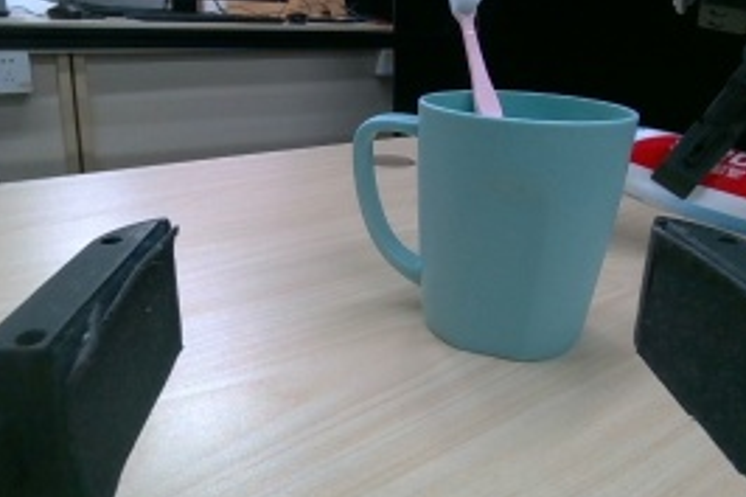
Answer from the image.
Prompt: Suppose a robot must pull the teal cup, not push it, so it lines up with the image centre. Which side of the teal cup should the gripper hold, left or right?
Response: left

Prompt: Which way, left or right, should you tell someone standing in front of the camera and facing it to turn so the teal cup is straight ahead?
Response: left

